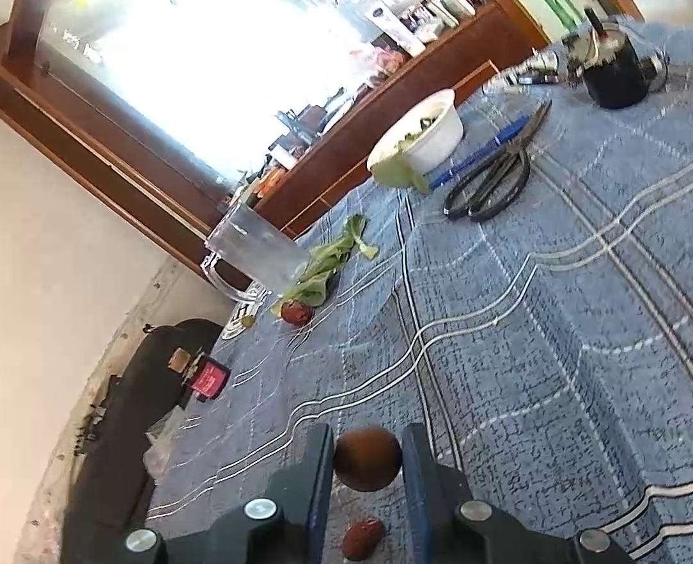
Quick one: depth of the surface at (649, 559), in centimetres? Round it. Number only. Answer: 8
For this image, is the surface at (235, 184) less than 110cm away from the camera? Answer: No.
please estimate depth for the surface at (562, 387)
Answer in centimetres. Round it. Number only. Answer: 16
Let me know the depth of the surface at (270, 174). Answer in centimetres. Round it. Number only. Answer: 116
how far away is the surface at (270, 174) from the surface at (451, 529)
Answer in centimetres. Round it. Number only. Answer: 118
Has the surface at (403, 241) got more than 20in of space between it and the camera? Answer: No.
